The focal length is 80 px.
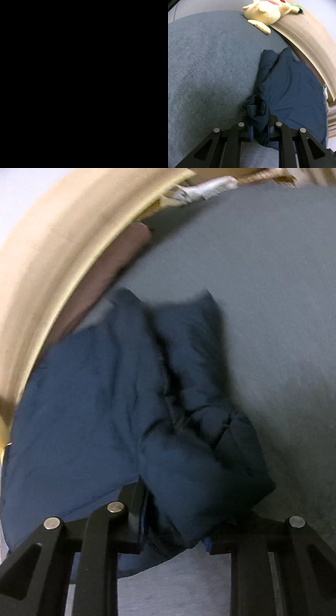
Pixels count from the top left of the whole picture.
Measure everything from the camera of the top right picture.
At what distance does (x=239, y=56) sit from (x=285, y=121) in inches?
6.41

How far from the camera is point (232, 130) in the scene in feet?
0.21

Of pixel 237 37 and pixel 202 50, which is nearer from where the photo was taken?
pixel 202 50

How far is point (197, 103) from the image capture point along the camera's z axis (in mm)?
85

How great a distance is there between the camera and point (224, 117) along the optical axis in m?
0.10

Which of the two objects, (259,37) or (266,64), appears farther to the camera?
(259,37)

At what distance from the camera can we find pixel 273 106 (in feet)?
0.42

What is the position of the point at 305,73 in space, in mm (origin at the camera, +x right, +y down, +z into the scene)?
(167, -35, 207)

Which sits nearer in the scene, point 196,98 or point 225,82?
point 196,98

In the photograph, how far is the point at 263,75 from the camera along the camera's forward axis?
143 mm

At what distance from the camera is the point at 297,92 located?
162 millimetres

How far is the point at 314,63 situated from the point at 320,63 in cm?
4.6

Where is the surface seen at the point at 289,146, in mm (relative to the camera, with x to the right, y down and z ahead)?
(28, 47, 41)

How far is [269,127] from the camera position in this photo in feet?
0.24

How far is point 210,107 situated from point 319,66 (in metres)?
0.62

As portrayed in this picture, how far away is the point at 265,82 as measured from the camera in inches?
4.97

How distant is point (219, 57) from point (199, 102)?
85 mm
